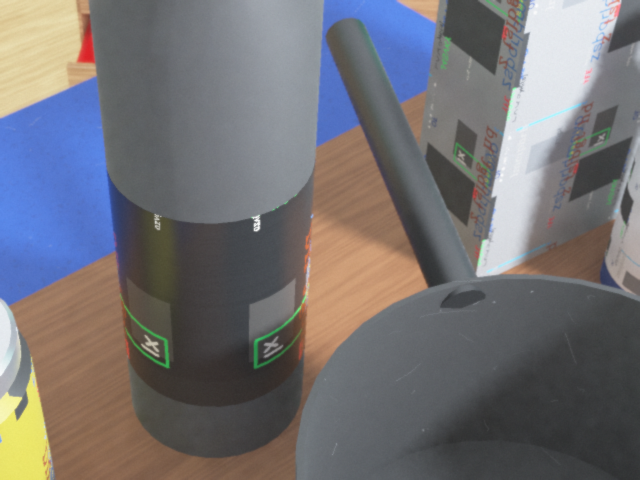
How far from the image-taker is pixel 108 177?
0.461 m

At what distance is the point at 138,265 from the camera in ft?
1.545

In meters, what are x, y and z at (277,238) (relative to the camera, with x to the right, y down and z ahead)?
(-0.018, -0.001, 0.461)

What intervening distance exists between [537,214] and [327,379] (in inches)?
9.28

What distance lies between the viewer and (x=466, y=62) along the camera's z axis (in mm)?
570

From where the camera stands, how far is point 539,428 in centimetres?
54.7

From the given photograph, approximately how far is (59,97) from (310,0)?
392 millimetres

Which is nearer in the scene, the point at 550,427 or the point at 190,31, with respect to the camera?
the point at 190,31

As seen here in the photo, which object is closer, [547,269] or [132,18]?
[132,18]

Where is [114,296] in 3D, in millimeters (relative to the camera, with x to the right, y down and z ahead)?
(-114, 31, 622)

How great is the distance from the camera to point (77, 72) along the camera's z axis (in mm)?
1494

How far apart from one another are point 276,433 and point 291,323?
74mm

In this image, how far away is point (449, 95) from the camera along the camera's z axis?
0.593m

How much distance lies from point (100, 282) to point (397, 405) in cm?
20.3

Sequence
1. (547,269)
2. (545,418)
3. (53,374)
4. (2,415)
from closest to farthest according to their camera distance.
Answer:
(2,415) < (545,418) < (53,374) < (547,269)

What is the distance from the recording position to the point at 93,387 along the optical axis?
22.61 inches

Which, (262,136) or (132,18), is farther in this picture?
(262,136)

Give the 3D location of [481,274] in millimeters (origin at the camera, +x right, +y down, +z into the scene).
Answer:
(92, 20, 637)

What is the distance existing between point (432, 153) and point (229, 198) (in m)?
0.220

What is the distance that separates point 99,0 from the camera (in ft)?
1.316

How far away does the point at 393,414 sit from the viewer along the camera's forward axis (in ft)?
1.696

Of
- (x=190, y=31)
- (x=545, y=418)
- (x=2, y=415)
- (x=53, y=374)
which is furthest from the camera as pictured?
(x=53, y=374)

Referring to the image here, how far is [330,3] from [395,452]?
0.431 meters
